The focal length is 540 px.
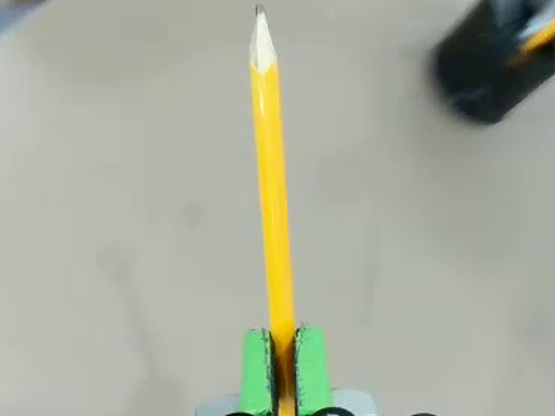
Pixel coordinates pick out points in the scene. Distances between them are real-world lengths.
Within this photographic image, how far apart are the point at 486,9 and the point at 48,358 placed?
1.139 feet

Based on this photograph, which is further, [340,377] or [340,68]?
[340,68]

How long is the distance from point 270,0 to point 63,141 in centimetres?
18.5

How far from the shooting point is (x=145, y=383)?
298mm

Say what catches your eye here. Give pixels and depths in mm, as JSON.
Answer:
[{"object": "pencil", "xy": [273, 211], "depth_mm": 134}]

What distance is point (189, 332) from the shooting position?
0.313 meters

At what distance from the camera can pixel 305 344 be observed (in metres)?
0.138

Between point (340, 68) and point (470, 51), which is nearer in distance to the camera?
point (470, 51)

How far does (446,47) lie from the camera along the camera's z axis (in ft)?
1.215

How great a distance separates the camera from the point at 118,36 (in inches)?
13.99

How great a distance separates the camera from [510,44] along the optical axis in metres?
0.316

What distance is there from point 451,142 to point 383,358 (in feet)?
0.549

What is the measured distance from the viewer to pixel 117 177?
1.079ft

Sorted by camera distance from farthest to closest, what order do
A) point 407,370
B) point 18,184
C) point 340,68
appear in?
1. point 340,68
2. point 407,370
3. point 18,184

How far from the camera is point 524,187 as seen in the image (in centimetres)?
39.8

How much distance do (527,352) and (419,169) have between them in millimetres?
156

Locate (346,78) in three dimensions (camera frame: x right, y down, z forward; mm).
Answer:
(50, -94, 386)

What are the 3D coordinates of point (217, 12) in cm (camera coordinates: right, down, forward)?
(-4.3, -14.2, 37.7)
